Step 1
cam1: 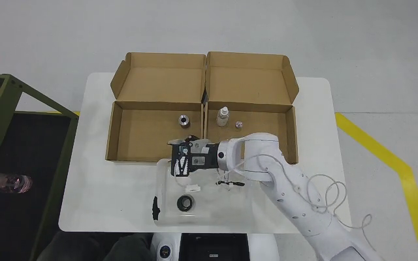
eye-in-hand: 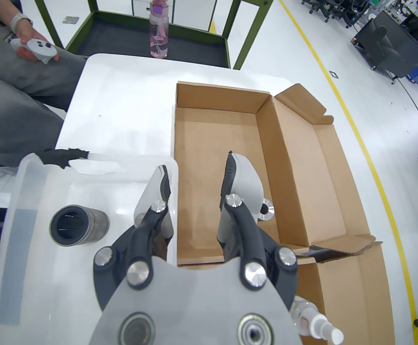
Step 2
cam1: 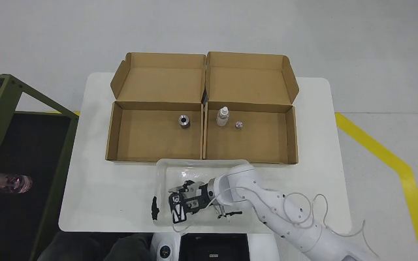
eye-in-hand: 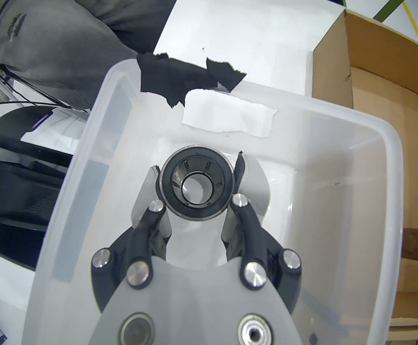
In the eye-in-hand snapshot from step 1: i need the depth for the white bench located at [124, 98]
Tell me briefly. Close to 13.8 inches.
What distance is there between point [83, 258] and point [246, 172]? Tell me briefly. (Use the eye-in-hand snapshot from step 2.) roughly 7.4 inches
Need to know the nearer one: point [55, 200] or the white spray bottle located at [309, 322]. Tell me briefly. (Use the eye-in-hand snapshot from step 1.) Pretty sure it's the white spray bottle located at [309, 322].
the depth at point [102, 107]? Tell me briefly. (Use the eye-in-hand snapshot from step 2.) Somewhere near 3.6 inches.
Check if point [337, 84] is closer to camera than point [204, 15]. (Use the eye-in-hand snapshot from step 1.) no
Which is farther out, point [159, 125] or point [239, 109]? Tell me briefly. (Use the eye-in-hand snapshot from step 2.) Point [159, 125] lies farther out.
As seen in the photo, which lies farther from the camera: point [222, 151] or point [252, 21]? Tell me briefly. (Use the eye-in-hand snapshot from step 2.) Point [252, 21], it's more distant.
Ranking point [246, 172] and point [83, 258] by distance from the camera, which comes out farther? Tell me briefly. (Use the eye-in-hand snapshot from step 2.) It would be point [83, 258].
